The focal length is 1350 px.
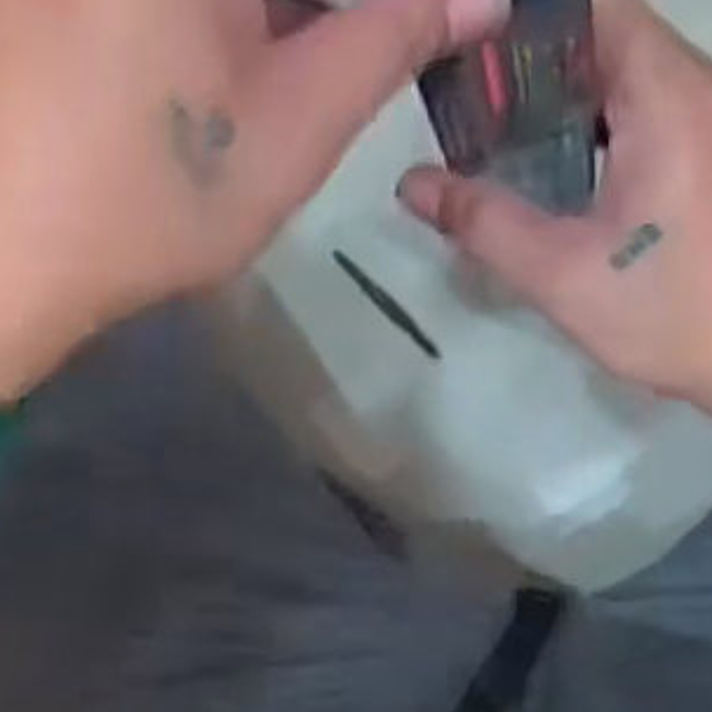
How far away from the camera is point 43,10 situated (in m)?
0.25

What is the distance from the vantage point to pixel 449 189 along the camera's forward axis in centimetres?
39.9

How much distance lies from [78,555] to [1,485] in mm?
32

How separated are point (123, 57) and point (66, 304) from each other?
48 millimetres

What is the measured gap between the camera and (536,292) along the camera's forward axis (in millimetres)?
385

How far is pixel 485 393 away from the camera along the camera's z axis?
567 mm

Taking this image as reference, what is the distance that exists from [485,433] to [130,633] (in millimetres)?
210

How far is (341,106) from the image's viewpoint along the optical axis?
27.4 cm

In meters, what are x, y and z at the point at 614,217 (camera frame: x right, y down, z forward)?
(0.072, -0.039, 0.375)

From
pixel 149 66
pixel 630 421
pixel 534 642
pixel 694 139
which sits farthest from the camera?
pixel 630 421

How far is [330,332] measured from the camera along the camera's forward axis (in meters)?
0.58

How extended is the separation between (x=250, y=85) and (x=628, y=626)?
232 mm

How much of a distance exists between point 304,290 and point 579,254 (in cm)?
21.4

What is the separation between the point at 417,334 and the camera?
1.868ft

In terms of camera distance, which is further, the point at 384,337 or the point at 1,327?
the point at 384,337

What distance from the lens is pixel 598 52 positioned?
14.86 inches

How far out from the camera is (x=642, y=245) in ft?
1.21

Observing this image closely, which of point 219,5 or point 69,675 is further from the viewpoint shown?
point 69,675

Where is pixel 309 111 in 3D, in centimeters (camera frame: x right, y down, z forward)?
(-0.9, -4.8, 26.9)

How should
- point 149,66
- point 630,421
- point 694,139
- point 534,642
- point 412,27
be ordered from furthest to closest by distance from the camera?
point 630,421
point 534,642
point 694,139
point 412,27
point 149,66

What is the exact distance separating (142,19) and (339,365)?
1.103 feet

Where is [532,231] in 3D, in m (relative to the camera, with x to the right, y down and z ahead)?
(0.051, -0.036, 0.387)

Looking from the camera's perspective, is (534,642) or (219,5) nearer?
(219,5)
